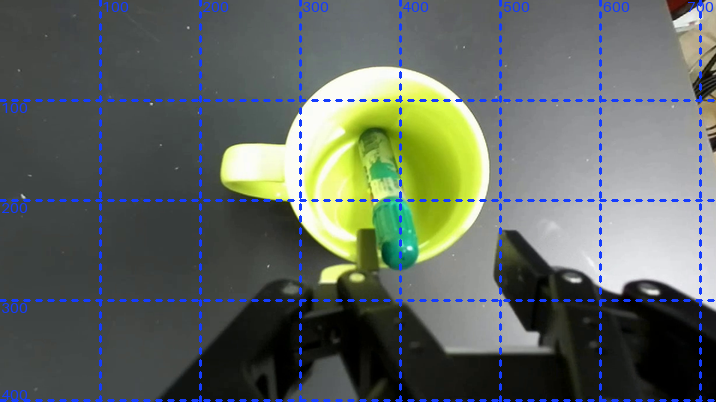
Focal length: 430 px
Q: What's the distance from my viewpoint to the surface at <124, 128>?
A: 27.6 cm.
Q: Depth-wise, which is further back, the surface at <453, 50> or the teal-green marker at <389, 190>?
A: The surface at <453, 50>.
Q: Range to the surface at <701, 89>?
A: 99.9 cm.
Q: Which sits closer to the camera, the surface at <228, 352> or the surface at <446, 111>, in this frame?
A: The surface at <228, 352>.
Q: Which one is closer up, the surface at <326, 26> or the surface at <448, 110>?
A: The surface at <448, 110>.
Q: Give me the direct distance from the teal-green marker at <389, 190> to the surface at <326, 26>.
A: 15.2 cm.
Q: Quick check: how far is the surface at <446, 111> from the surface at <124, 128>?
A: 20.7 cm.
